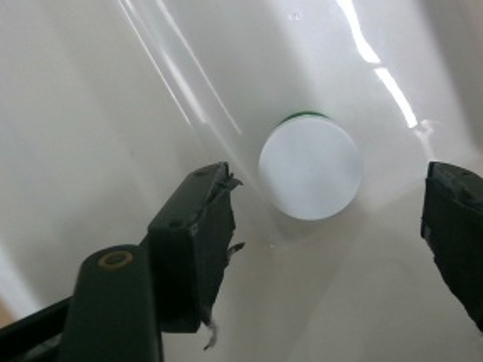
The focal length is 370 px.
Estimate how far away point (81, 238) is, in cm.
9.7
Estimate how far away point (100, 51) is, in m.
0.152
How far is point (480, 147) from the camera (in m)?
0.190
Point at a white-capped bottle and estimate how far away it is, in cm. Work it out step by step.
Position in the image: (308, 167)
Opposite edges: (273, 130), (346, 204)
Size in the image = sqrt((346 - 273)^2 + (204 - 130)^2) = 104 px
Physical size: about 3.9 cm
Depth = focal length * physical size / size in the image = 370 * 3.9 / 104 = 13.9 cm
